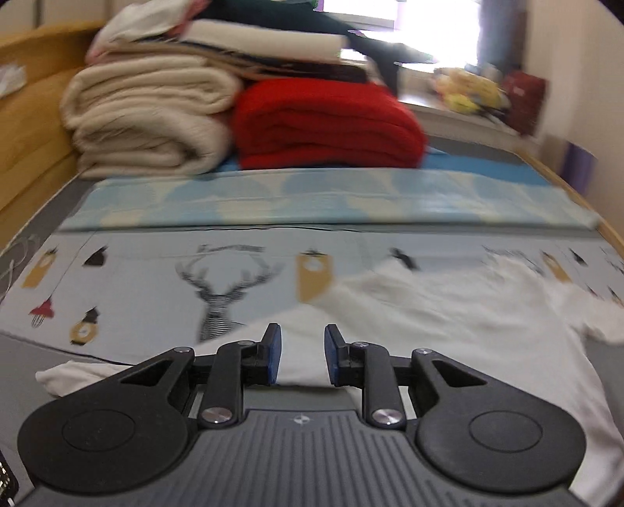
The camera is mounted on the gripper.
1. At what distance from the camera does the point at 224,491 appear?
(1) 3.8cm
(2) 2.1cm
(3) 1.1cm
1
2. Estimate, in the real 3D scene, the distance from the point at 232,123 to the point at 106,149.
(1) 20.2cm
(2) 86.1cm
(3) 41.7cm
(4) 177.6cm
3
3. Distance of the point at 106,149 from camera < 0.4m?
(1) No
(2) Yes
1
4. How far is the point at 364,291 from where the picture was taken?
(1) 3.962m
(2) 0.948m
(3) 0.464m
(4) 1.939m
3
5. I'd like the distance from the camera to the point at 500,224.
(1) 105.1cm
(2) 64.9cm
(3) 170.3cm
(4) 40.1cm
2
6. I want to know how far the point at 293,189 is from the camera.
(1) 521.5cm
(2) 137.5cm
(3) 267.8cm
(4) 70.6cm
4
